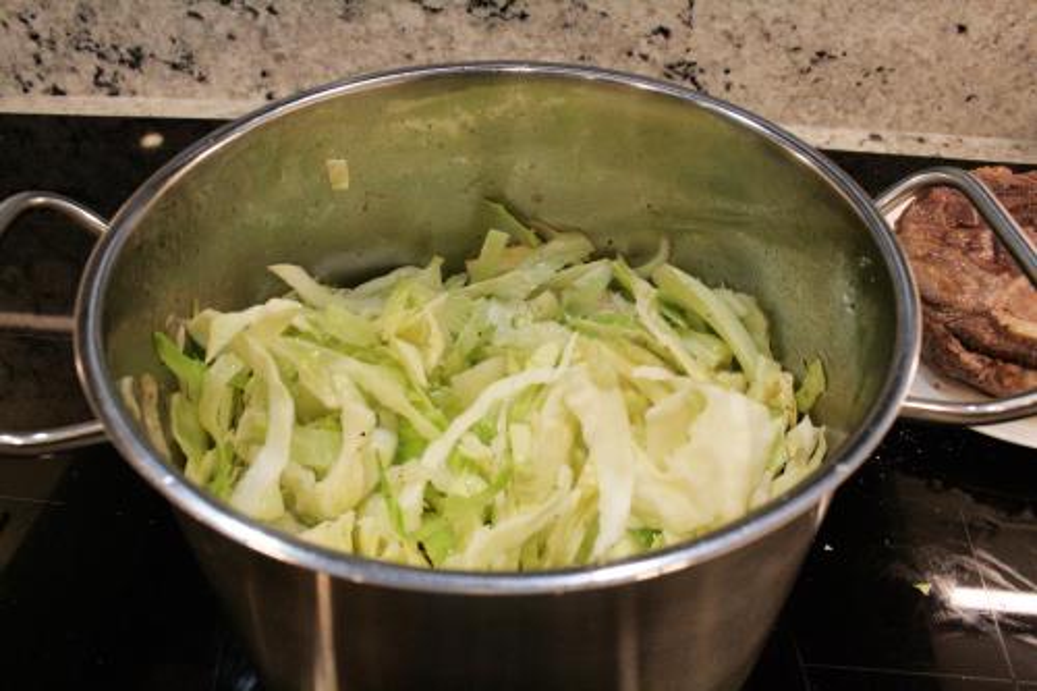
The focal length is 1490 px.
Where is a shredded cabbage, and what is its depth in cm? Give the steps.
Location: (490, 405)
Opposite edges: (148, 411), (820, 393)
Span in the image = √((820 - 148)² + (411 - 393)²) = 672 px
True span ≈ 23.7 cm
Depth = focal length · true span / span in the image = 1490 · 23.7 / 672 = 52.5 cm
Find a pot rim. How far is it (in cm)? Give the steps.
Location: (467, 577)
Opposite edges: (81, 360), (915, 366)
Span in the image = √((915 - 81)² + (366 - 360)²) = 834 px
True span ≈ 23.3 cm
Depth = focal length · true span / span in the image = 1490 · 23.3 / 834 = 41.6 cm
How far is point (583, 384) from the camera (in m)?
0.521
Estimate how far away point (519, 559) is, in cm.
48.9
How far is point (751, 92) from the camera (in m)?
0.693
